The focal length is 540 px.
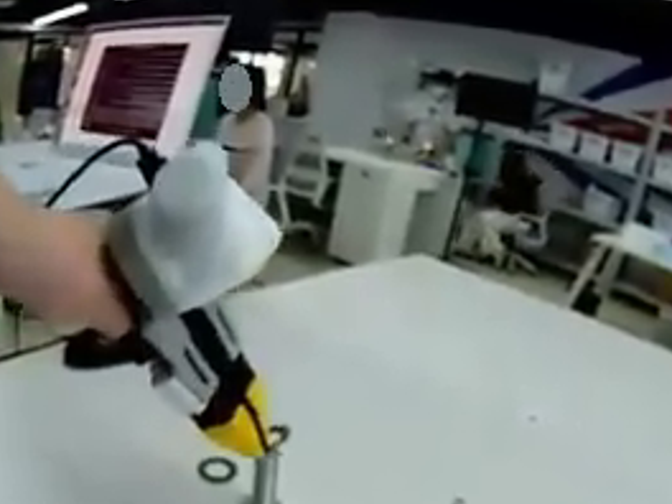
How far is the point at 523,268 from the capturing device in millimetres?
4596

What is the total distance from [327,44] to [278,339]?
21.227ft

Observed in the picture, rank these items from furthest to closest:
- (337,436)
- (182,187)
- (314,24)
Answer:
(314,24), (337,436), (182,187)

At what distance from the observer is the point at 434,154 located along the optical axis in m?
4.625

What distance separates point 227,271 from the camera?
0.267 m

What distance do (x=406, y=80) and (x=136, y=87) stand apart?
5589 millimetres

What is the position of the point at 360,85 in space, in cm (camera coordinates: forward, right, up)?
(631.0, 24.9, 203.3)

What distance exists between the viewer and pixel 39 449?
411 mm

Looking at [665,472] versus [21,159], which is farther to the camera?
[21,159]

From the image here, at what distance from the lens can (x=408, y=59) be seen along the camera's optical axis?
5.988 metres

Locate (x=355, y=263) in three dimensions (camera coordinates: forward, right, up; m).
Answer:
(3.743, 0.133, -0.079)

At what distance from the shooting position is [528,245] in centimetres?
461.7

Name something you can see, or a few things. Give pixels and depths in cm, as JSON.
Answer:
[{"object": "threaded stud", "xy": [266, 487], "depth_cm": 37.2}]

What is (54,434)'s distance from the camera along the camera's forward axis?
435 mm

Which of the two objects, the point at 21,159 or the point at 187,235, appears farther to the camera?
the point at 21,159

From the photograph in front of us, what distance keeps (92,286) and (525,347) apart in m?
0.743

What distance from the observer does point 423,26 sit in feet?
19.256

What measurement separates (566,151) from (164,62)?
5.030 meters
